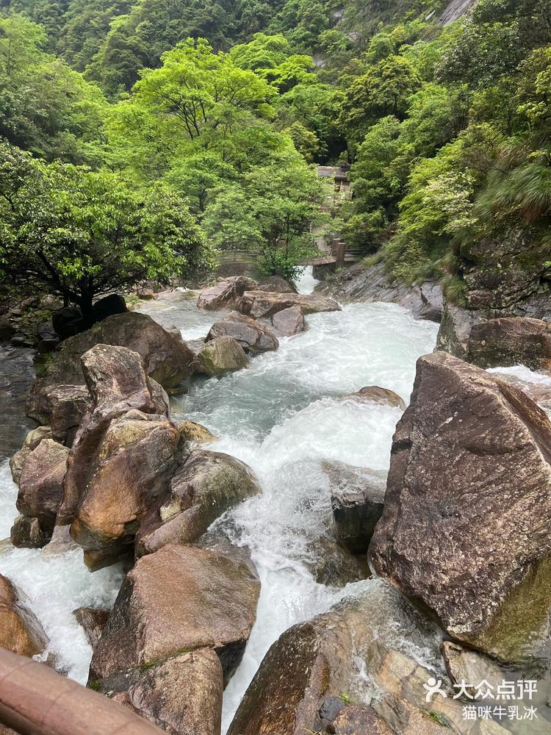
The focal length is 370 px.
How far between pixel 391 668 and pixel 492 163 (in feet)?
53.6

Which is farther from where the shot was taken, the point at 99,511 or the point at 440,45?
the point at 440,45

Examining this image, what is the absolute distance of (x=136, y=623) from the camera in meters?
4.47

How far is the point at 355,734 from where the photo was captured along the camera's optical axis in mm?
3287

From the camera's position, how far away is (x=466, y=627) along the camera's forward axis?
13.7 ft

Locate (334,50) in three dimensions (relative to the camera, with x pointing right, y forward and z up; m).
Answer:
(7.48, 46.88, 40.11)

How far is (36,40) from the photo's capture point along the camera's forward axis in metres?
27.3

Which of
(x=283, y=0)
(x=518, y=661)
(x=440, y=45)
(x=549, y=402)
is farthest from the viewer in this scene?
(x=283, y=0)

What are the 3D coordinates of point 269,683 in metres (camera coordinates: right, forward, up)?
(-0.06, 4.14, -3.53)

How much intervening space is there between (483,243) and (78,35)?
6811 centimetres

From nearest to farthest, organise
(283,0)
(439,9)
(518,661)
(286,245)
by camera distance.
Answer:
(518,661)
(286,245)
(439,9)
(283,0)

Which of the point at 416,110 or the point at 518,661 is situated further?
the point at 416,110

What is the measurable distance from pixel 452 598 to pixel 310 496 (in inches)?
121

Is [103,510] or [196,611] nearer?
[196,611]

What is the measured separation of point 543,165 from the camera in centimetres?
1078

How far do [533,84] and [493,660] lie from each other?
591 inches

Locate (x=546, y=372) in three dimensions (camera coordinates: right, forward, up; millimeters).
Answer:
(6641, 9062, -117)

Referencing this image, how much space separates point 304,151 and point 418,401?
35124 millimetres

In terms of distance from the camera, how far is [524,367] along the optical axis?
950cm

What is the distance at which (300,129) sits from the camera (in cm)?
3403

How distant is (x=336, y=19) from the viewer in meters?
52.5

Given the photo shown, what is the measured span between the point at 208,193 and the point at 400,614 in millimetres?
22489

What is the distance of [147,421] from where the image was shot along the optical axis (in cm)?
723
